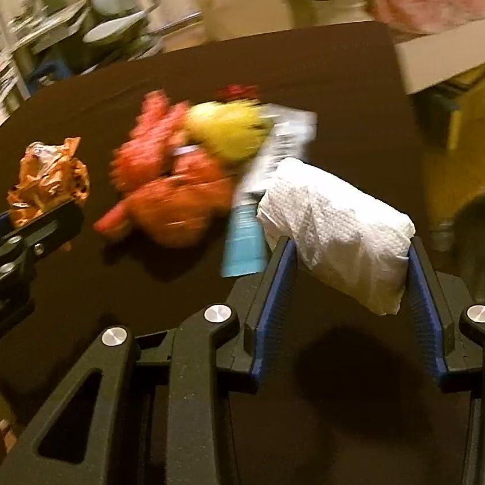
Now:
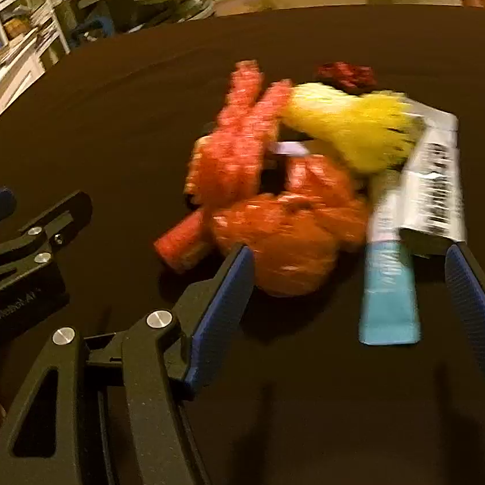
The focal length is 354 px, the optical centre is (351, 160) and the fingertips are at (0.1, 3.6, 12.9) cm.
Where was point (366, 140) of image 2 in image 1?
[230, 136]
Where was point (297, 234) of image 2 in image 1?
[177, 201]
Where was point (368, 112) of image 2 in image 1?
[230, 116]
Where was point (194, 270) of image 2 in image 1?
[125, 241]
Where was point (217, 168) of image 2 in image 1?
[128, 163]
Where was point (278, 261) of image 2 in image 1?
[165, 220]
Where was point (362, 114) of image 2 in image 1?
[226, 118]
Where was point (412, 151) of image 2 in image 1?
[265, 141]
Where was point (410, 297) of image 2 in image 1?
[258, 241]
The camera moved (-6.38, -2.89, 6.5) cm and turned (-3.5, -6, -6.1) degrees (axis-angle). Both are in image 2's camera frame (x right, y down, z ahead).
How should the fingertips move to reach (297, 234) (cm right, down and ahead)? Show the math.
Same point in image 1: (177, 201)
Lens distortion: too large to triangulate
Depth ~ 14.2 cm
Right of the camera = (x - centre x) * depth / focal length = (297 - 351) * 14.2 / 354 = -2.2 cm
Down from the camera = (y - centre y) * depth / focal length = (234 - 160) * 14.2 / 354 = 3.0 cm
Offset = (right, down, depth) - fingertips = (-2.2, 3.0, 14.2) - (0.1, 3.6, 12.9) = (-2.3, -0.6, 1.3) cm
Is that point where the fingertips would close? maybe
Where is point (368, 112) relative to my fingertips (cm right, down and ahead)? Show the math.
Same point in image 1: (230, 116)
Lens distortion: too large to triangulate
Depth ~ 17.2 cm
Right of the camera = (x - centre x) * depth / focal length = (368 - 351) * 17.2 / 354 = 0.8 cm
Down from the camera = (y - centre y) * depth / focal length = (112 - 160) * 17.2 / 354 = -2.3 cm
Offset = (right, down, depth) - fingertips = (0.8, -2.3, 17.2) - (0.1, 3.6, 12.9) = (0.7, -5.9, 4.3) cm
Is that point where the fingertips would close? no
